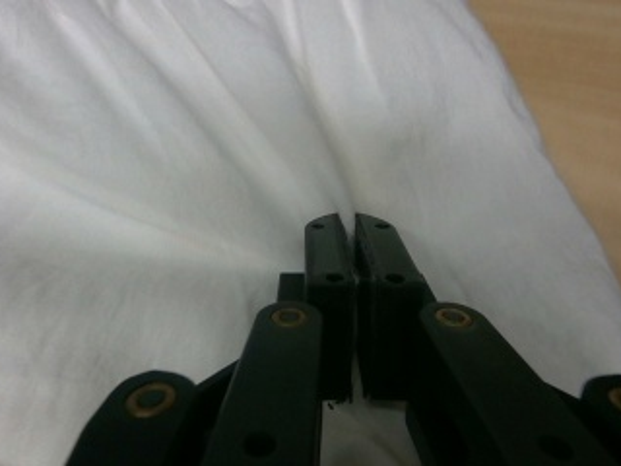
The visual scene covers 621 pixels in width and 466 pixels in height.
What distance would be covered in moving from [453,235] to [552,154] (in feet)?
0.137

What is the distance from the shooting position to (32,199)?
130mm

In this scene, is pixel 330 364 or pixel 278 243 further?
pixel 278 243

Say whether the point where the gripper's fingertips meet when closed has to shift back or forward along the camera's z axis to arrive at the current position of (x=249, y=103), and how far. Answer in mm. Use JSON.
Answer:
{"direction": "forward", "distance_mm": 24}

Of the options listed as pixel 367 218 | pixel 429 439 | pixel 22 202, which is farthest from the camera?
pixel 22 202

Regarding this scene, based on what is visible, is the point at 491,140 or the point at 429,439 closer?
the point at 429,439

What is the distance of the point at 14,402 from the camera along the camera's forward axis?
0.318 feet

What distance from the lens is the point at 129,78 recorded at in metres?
0.146

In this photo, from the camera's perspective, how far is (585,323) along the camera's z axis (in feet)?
0.299

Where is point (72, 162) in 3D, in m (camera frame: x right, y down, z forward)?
(-0.077, -0.023, 0.134)

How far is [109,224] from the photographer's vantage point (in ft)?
0.398

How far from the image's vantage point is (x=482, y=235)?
0.104 metres

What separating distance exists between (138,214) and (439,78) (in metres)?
0.100

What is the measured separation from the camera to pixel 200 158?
0.420 feet

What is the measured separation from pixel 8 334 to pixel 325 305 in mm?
86

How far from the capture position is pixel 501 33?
0.133 metres

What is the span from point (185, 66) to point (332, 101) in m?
0.056

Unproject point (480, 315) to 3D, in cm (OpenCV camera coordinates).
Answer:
(2.9, 1.4, 7.2)

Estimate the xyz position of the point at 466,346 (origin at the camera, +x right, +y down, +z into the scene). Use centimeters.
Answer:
(2.4, 1.7, 6.5)

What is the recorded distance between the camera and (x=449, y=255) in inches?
4.09

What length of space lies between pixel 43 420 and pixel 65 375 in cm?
1.0

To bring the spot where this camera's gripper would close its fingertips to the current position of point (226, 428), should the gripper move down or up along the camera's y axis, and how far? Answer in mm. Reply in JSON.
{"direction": "down", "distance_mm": 17}

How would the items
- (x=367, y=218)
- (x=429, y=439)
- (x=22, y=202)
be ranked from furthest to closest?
(x=22, y=202)
(x=367, y=218)
(x=429, y=439)

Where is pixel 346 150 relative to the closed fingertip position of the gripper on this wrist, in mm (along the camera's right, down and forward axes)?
(3, -31, 12)

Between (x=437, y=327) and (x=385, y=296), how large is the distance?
0.011m

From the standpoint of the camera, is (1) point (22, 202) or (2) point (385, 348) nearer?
(2) point (385, 348)

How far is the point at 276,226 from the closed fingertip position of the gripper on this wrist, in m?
0.019
